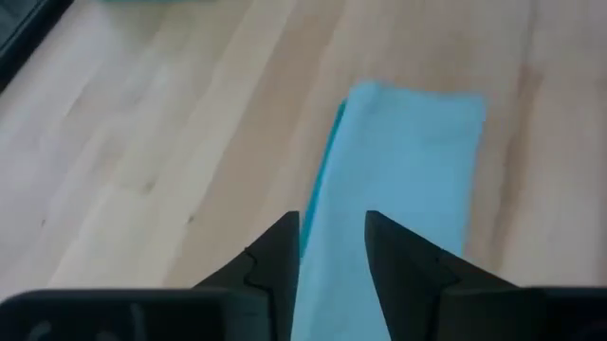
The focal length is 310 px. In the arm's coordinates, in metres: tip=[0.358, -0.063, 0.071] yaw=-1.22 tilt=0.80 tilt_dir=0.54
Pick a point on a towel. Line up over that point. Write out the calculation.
Towel: pixel (408, 170)
Going straight down, the gripper lands at: (349, 262)
Gap right in the image ≈ 0.041 m
Gap up in the image ≈ 0.055 m
Image right, in the arm's axes = (cos(yaw), sin(yaw)) = (cos(-1.22), sin(-1.22)) = (0.344, -0.939)
Image up, in the arm's axes = (-sin(yaw), cos(yaw)) = (0.939, 0.344)
Move = gap right × image right + gap up × image up = 0.041 × (0.344, -0.939) + 0.055 × (0.939, 0.344) = (0.066, -0.020) m
Goal = tip + move = (0.358, -0.063) + (0.066, -0.020) = (0.424, -0.083) m
Distance to move = √(0.066² + (-0.020)²) = 0.069 m
Lined up already (within 0.02 m)? 0.069 ≥ 0.02, so no
